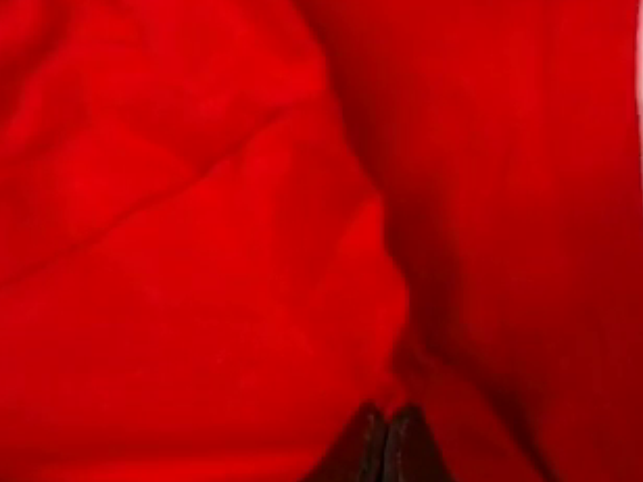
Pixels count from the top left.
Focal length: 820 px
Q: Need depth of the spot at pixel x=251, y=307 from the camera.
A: 16.5 cm
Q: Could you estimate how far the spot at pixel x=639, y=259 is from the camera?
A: 15.3 cm
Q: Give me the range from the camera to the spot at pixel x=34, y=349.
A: 17.2 cm
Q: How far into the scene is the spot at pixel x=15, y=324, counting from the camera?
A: 17.3 cm
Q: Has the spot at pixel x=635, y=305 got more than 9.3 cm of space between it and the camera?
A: yes
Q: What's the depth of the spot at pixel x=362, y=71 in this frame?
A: 15.7 cm
